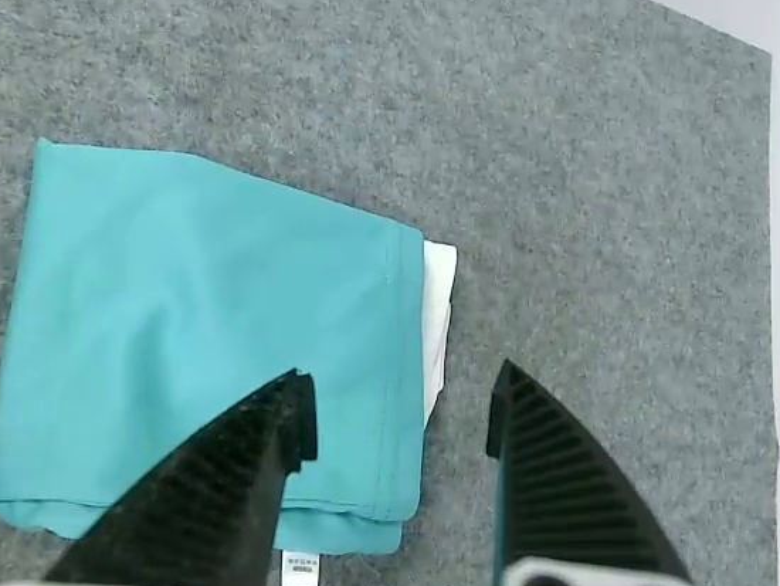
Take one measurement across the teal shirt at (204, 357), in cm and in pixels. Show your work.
Real span ≈ 18.6 cm
Edges: (7, 328), (437, 393)
Apparent span = sqrt((437 - 7)^2 + (393 - 328)^2) = 435 px
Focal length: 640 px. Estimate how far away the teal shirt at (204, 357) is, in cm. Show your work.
Depth = focal length * real span / apparent span = 640 * 18.6 / 435 = 27.4 cm
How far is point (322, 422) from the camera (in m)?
0.259
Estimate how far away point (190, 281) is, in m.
0.254
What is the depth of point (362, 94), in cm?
34.7
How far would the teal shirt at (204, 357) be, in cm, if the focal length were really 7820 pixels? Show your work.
Depth = focal length * real span / apparent span = 7820 * 18.6 / 435 = 334.4 cm
